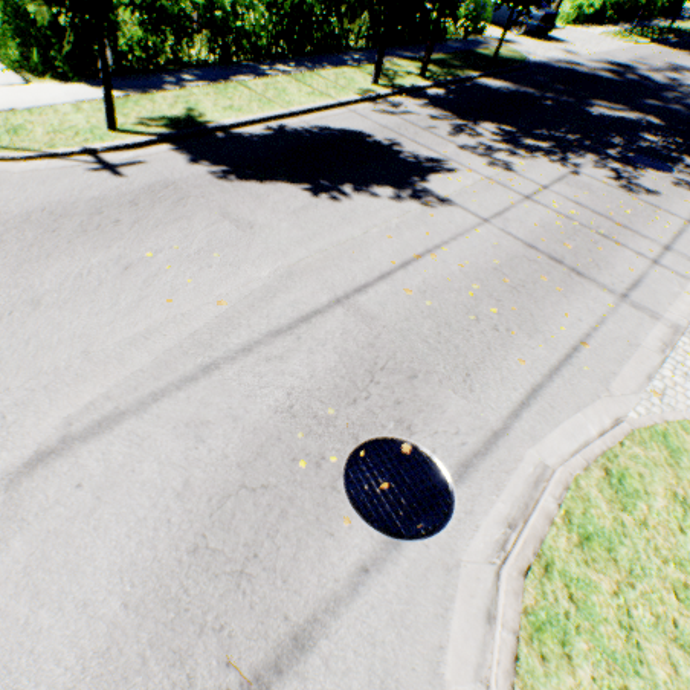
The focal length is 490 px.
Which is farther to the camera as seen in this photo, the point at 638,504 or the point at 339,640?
the point at 638,504

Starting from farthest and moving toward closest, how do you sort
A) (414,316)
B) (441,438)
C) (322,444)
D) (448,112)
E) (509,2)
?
(509,2)
(448,112)
(414,316)
(441,438)
(322,444)

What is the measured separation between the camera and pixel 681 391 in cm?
696

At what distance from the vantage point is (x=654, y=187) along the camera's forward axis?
40.8 ft

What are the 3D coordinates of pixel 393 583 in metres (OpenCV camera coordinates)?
(0.40, 2.06, 4.29)

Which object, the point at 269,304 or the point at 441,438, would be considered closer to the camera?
the point at 441,438

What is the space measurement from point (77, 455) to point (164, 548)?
1.27 m

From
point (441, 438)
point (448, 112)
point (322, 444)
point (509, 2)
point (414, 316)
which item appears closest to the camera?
point (322, 444)

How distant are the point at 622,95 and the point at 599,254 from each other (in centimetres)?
1328

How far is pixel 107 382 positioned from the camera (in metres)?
5.09

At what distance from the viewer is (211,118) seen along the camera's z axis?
10278 mm

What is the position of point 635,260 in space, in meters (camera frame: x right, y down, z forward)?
(5.36, -1.59, 9.47)

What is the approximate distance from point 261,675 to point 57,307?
4.59m

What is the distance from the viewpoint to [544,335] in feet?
23.9

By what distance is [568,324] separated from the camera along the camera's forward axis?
7586 mm

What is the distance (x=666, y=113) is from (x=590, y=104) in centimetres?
315

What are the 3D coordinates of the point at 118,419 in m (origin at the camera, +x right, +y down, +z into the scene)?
(-2.31, 0.75, 4.81)

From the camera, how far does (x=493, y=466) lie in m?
5.45

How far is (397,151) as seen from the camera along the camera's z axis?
11.1 meters

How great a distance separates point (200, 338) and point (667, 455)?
5.64 m

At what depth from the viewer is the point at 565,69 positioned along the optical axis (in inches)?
798

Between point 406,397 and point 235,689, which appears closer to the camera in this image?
point 235,689

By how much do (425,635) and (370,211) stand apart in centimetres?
681
